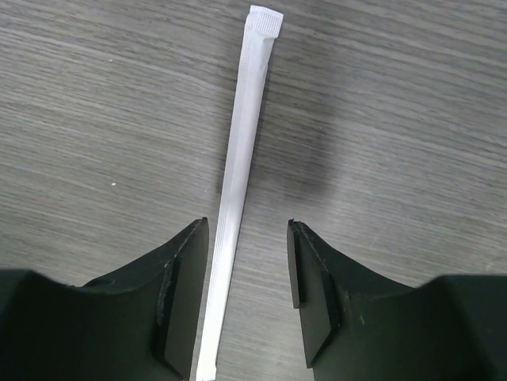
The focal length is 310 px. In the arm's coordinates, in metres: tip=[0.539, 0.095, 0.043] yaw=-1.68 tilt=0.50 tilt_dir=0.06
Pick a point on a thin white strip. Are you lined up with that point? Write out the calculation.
Thin white strip: at (263, 24)
Going straight down, the gripper lands at: (253, 209)
Gap right in the image: about 0.004 m
Gap up in the image: about 0.089 m
Image right, in the arm's axes = (cos(yaw), sin(yaw)) = (cos(-1.68), sin(-1.68)) = (-0.109, -0.994)
Image up, in the arm's axes = (-sin(yaw), cos(yaw)) = (0.994, -0.109)
Move = gap right * image right + gap up * image up = 0.004 * (-0.109, -0.994) + 0.089 * (0.994, -0.109) = (0.088, -0.014) m
New position = tip + move = (0.539, 0.095) + (0.088, -0.014) = (0.627, 0.081) m
Length of the move = sqrt(0.088^2 + (-0.014)^2) = 0.089 m
Lined up (within 0.02 m)? 0.089 >= 0.02, so no
